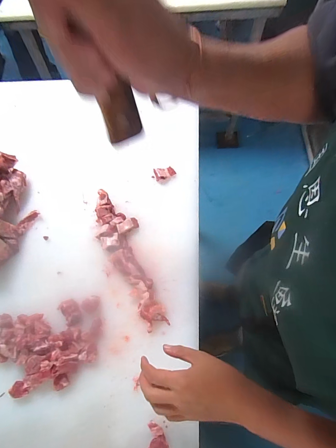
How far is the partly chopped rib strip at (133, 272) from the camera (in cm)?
55.5
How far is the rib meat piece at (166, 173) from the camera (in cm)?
63.0
